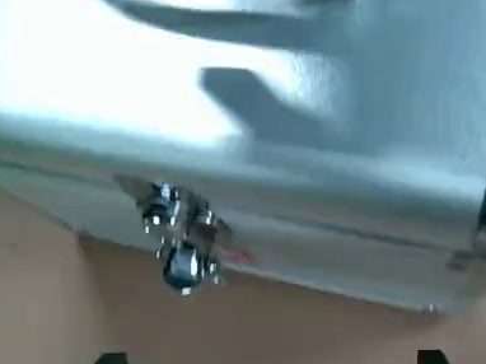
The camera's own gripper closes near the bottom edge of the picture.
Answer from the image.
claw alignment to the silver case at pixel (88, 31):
left: 6.7 centimetres, up: 10.5 centimetres
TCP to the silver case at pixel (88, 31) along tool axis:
2.7 centimetres
